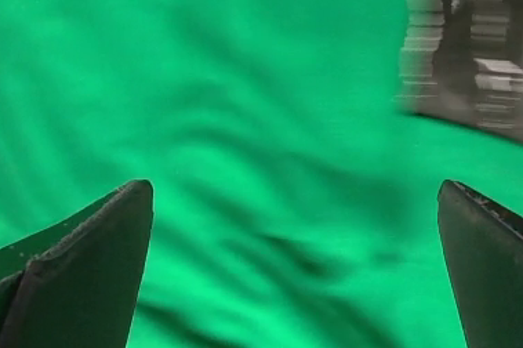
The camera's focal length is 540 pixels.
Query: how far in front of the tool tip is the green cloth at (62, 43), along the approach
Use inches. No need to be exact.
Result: 4 inches
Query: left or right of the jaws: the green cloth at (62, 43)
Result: left
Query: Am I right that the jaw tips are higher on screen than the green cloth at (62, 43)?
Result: no
